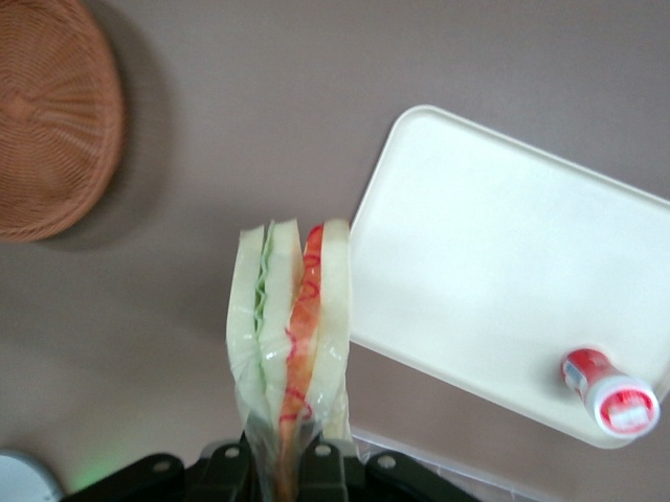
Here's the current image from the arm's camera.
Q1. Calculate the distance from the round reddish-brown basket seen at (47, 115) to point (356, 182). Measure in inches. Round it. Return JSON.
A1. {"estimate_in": 14}

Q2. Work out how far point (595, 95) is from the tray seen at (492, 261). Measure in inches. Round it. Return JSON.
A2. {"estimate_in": 7}

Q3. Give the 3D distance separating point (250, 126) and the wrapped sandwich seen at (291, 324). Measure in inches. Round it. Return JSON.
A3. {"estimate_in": 14}

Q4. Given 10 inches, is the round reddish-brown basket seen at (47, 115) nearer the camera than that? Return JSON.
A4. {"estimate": false}

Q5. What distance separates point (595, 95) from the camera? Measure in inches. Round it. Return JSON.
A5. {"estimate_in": 15}

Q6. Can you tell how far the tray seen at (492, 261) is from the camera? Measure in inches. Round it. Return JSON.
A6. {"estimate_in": 17}

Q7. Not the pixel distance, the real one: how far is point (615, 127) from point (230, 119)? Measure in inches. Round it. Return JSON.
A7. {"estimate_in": 15}

